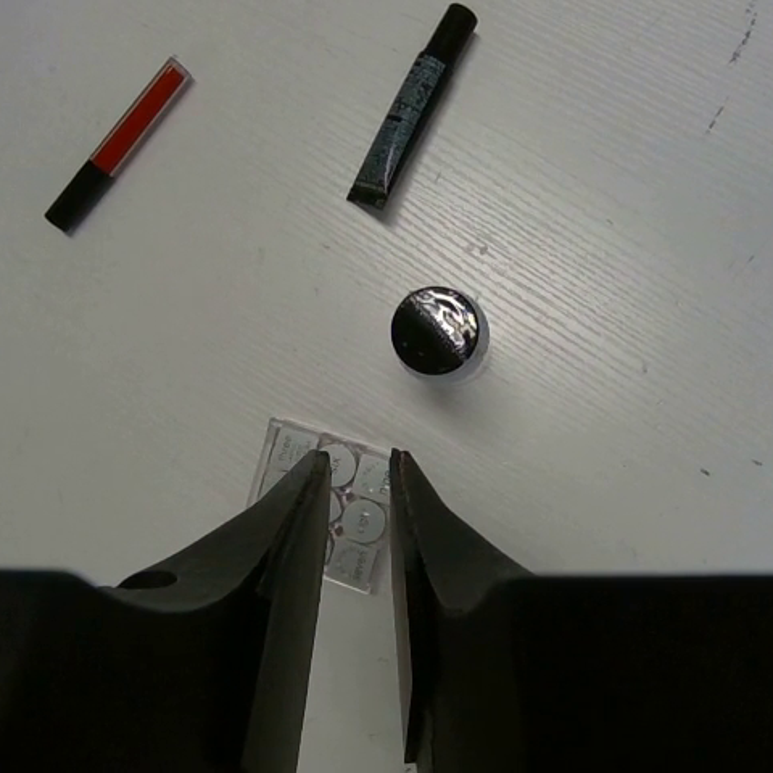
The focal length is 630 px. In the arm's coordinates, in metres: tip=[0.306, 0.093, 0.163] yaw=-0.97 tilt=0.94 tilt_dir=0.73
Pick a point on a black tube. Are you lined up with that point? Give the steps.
Black tube: at (425, 81)
Going straight down, the gripper lands at: (426, 445)
Error right in the picture: about 0.001 m
Error up in the picture: about 0.164 m
Picture right, in the arm's axes = (cos(yaw), sin(yaw)) = (cos(-0.97), sin(-0.97)) = (0.565, -0.825)
Picture up, in the arm's axes = (-sin(yaw), cos(yaw)) = (0.825, 0.565)
Move = error right * picture right + error up * picture up = 0.001 * (0.565, -0.825) + 0.164 * (0.825, 0.565) = (0.136, 0.092) m
Target = tip + move = (0.306, 0.093) + (0.136, 0.092) = (0.442, 0.185) m
Length of the move = sqrt(0.136^2 + 0.092^2) = 0.164 m
Lined up (within 0.02 m)? 0.164 >= 0.02, so no
